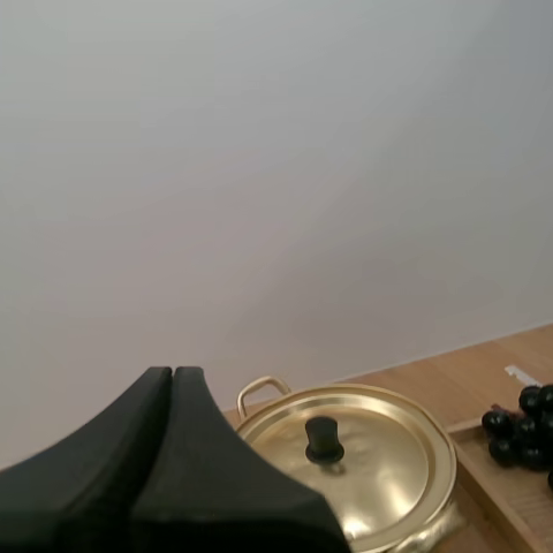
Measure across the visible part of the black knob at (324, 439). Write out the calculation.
Actual span ≈ 3.2 cm
Edge pixels: (324, 417), (324, 463)
Apparent span = 463 − 417 = 46 px
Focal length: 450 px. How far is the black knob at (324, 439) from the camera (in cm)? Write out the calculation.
Depth = focal length × actual span / apparent span = 450 × 3.2 / 46 = 31.3 cm
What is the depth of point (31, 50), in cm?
40.6
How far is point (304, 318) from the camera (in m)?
0.517
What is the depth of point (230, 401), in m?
0.541
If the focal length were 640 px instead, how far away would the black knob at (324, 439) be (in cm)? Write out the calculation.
Depth = focal length × actual span / apparent span = 640 × 3.2 / 46 = 44.5 cm
